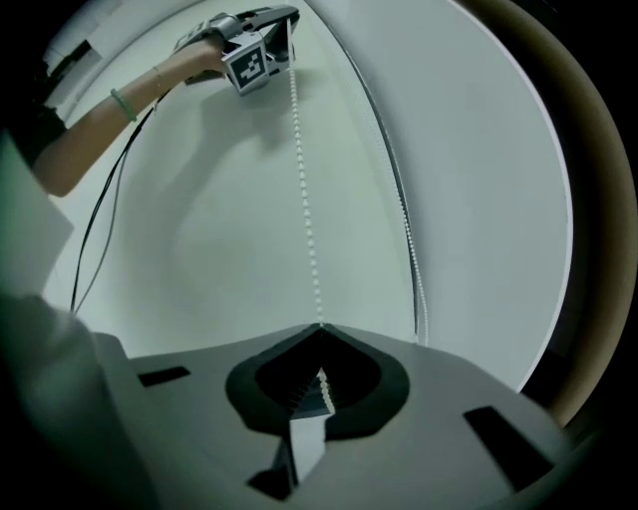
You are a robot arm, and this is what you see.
(1) distance from camera to point (362, 137), in cm? Round it. Just the number.
Solution: 27
